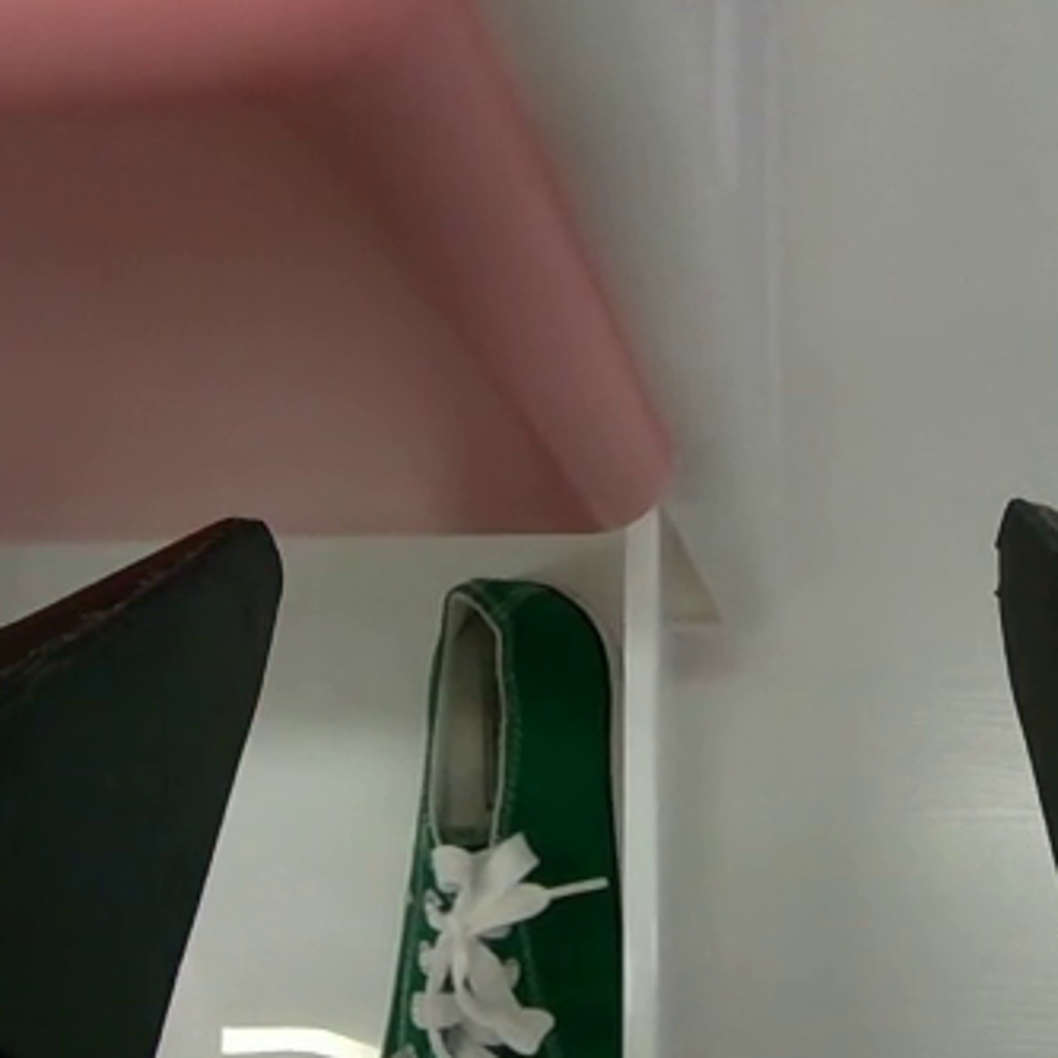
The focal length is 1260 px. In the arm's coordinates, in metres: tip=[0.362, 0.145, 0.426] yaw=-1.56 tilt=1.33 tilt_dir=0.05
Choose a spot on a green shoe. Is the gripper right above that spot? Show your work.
Green shoe: pixel (506, 875)
Spot straight below the gripper: (807, 854)
Gap right in the image ≈ -0.079 m
Gap up in the image ≈ -0.018 m
Image right, in the arm's axes = (cos(yaw), sin(yaw)) = (cos(-1.56), sin(-1.56)) = (0.011, -1.000)
Image up, in the arm's axes = (-sin(yaw), cos(yaw)) = (1.000, 0.011)
Move = gap right × image right + gap up × image up = -0.079 × (0.011, -1.000) + (-0.018) × (1.000, 0.011) = (-0.019, 0.079) m
Goal = tip + move = (0.362, 0.145) + (-0.019, 0.079) = (0.343, 0.224) m
Length of the move = √((-0.019)² + 0.079²) = 0.081 m
Lined up (within 0.02 m)? 0.081 ≥ 0.02, so no
